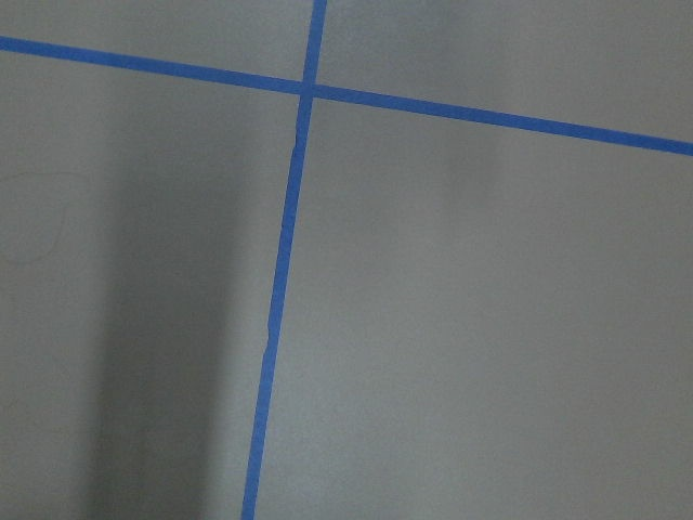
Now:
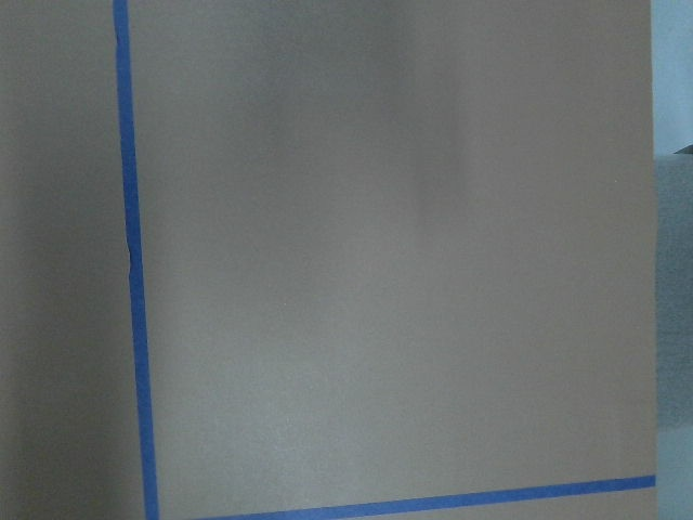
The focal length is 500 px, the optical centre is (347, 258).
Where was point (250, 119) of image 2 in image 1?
[400, 231]
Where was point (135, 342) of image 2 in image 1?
[256, 418]
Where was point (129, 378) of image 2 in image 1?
[243, 450]
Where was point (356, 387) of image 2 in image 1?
[450, 497]
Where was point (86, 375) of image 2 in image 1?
[205, 440]
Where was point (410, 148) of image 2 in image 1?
[543, 282]
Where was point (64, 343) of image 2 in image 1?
[192, 407]
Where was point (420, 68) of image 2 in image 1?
[566, 209]
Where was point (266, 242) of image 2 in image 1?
[393, 346]
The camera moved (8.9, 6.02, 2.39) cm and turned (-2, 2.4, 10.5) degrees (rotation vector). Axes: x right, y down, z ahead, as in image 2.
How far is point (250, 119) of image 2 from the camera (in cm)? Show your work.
In image 1: (400, 231)
Lens distortion: small
With the camera's turn undone = (400, 231) rotated by (2, -2.4, -10.5) degrees = (372, 206)
Shift in x = 372 - 250 = 122 px
Pixels from centre = 372 - 347 = 25 px
Depth = (focal length * move right - pixels from centre * move ahead) / shift = (500 * 8.9 - 25 * 2.39) / 122 = (4450 - 59.75) / 122 = 4390.25 / 122 = 36.0 cm
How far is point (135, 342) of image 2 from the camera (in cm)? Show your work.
In image 1: (256, 418)
Lens distortion: small
With the camera's turn undone = (256, 418) rotated by (2, -2.4, -10.5) degrees = (265, 416)
Shift in x = 265 - 135 = 130 px
Pixels from centre = 265 - 347 = -82 px
Depth = (focal length * move right - pixels from centre * move ahead) / shift = (500 * 8.9 - (-82) * 2.39) / 130 = (4450 - (-195.98)) / 130 = 4645.98 / 130 = 35.7 cm
